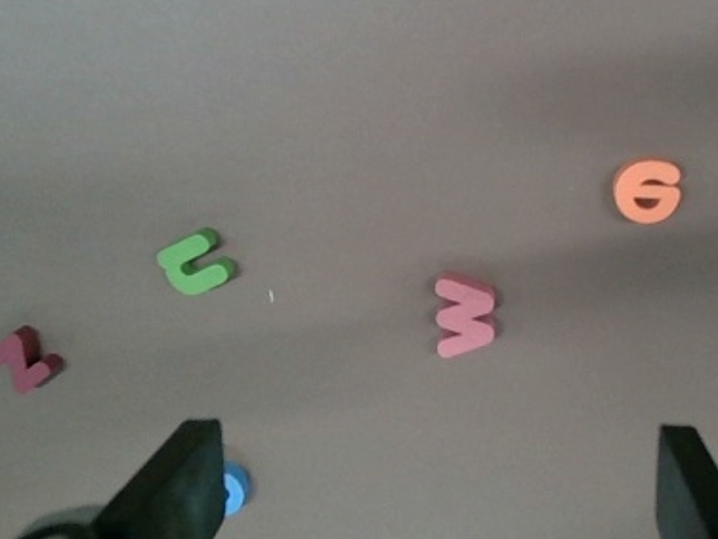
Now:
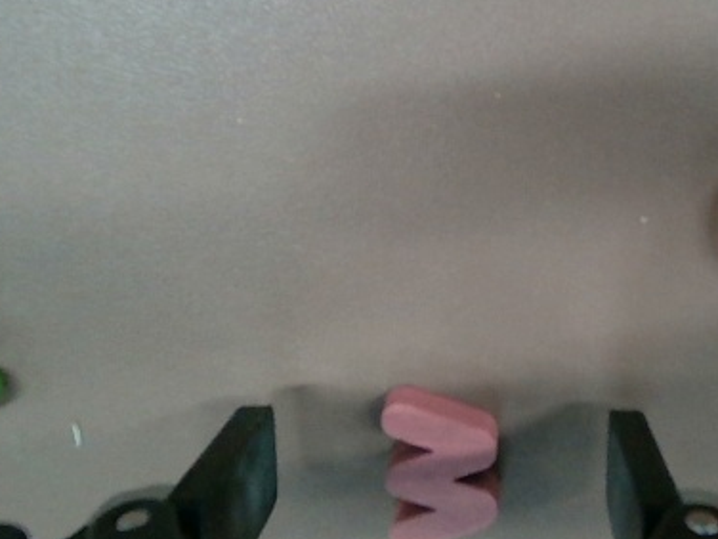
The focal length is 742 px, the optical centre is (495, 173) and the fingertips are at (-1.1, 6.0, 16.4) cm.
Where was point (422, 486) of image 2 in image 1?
[455, 321]
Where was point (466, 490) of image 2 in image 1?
[478, 324]
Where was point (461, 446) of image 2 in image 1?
[475, 301]
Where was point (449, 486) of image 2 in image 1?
[469, 321]
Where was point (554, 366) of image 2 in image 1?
[525, 261]
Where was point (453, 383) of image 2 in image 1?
[471, 268]
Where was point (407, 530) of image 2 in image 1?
[446, 345]
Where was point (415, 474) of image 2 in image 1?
[451, 315]
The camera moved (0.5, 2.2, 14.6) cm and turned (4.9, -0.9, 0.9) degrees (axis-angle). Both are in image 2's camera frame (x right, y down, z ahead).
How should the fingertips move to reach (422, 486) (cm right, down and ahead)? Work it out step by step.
Same point in image 1: (455, 321)
Lens distortion: small
With the camera's turn undone = (455, 321) rotated by (-4.9, 0.9, -0.9) degrees = (469, 389)
Disparity in y = 389 − 486 = -97 px
Pixels from centre = 389 − 173 = 216 px
Depth = (focal length × move down − pixels from centre × move ahead) / disparity = (742 × 2.2 − 216 × 14.6) / (-97) = (1632.4 − 3153.6) / (-97) = -1521.2 / (-97) = 15.7 cm
Right of the camera = (x − centre x) × depth / focal length = (422 − 495) × 15.7 / 742 = -1.5 cm
Down from the camera = (y − centre y) × depth / focal length = (486 − 173) × 15.7 / 742 = 6.6 cm
From the fingertips = (right, down, depth) − fingertips = (-1.5, 6.6, 15.7) − (-1.1, 6.0, 16.4) = (-0.4, 0.6, -0.7) cm
If I closed now, would that point be between the fingertips? yes
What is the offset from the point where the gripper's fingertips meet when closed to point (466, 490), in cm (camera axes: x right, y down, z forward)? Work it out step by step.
Same point in image 1: (478, 324)
Lens distortion: small
With the camera's turn undone = (478, 324) rotated by (-4.9, 0.9, -0.9) degrees = (492, 392)
Disparity in y = 392 − 490 = -98 px
Pixels from centre = 392 − 173 = 219 px
Depth = (focal length × move down − pixels from centre × move ahead) / disparity = (742 × 2.2 − 219 × 14.6) / (-98) = (1632.4 − 3197.4) / (-98) = -1565 / (-98) = 16.0 cm
Right of the camera = (x − centre x) × depth / focal length = (466 − 495) × 16.0 / 742 = -0.6 cm
Down from the camera = (y − centre y) × depth / focal length = (490 − 173) × 16.0 / 742 = 6.8 cm
From the fingertips = (right, down, depth) − fingertips = (-0.6, 6.8, 16.0) − (-1.1, 6.0, 16.4) = (0.5, 0.8, -0.4) cm
If I closed now, would that point be between the fingertips? yes
